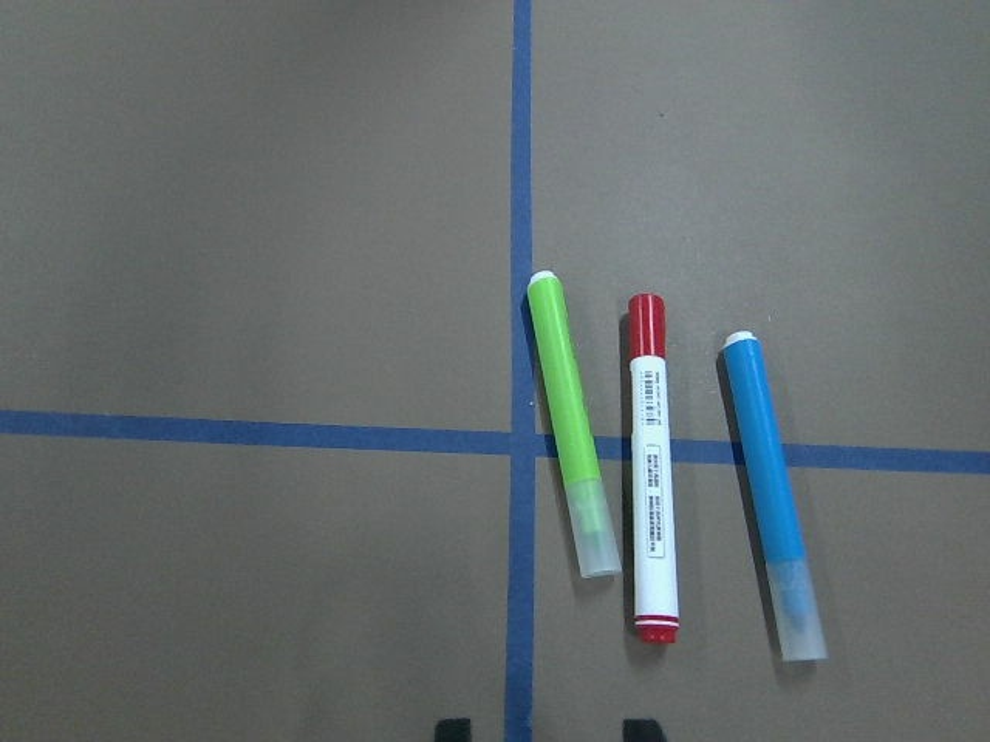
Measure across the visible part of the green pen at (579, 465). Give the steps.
Real size ≈ 13.1 cm
Edge pixels: (540, 271), (601, 574)
Apparent size = sqrt((601 - 540)^2 + (574 - 271)^2) = 309 px
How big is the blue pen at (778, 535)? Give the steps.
Real size ≈ 13.0 cm
Edge pixels: (735, 332), (805, 659)
Apparent size = sqrt((805 - 735)^2 + (659 - 332)^2) = 334 px
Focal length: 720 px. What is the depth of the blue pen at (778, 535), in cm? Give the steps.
Depth = focal length * real size / apparent size = 720 * 13.0 / 334 = 28.0 cm
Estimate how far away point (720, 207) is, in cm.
35.1
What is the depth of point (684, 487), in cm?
29.1
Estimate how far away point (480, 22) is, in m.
0.40
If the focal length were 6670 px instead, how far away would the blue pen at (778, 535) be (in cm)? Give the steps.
Depth = focal length * real size / apparent size = 6670 * 13.0 / 334 = 259.6 cm
